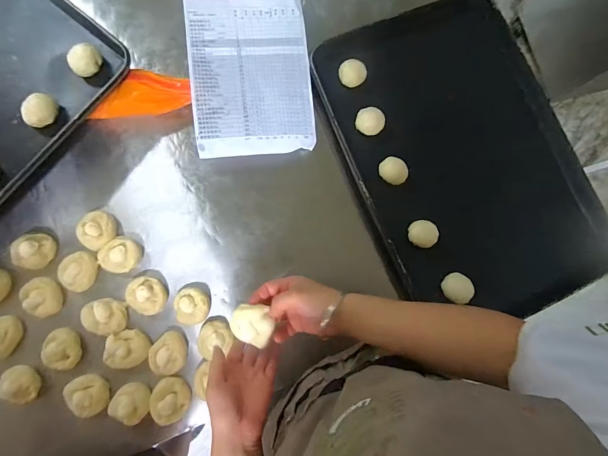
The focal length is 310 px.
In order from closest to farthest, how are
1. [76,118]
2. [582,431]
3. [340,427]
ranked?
[582,431], [340,427], [76,118]

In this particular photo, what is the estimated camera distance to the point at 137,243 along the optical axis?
53.5 centimetres

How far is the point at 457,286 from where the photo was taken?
0.533m

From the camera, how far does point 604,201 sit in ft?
5.089

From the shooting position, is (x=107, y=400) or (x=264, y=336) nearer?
(x=264, y=336)

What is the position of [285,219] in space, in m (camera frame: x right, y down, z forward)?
(-0.034, -0.015, 0.574)

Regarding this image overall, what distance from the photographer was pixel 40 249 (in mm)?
499

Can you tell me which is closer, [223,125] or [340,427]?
[340,427]

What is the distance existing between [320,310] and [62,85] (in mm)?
556

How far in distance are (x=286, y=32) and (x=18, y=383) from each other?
27.96 inches

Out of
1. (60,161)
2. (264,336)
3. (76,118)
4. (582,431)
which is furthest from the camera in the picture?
(60,161)

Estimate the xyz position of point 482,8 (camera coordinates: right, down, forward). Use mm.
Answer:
(348, -427, 608)

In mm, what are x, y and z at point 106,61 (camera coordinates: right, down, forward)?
(-331, -280, 524)

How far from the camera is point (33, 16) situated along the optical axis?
547mm

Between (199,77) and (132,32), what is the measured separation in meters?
0.177

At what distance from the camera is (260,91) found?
0.548 meters

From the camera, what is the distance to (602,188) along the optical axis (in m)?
1.555

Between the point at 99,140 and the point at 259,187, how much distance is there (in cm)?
30.6

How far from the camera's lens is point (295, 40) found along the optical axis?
567 millimetres

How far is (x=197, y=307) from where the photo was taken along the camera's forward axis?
511 mm

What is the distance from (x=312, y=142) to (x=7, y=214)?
0.525 m

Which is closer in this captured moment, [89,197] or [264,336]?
[264,336]

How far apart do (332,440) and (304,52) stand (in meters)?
0.582
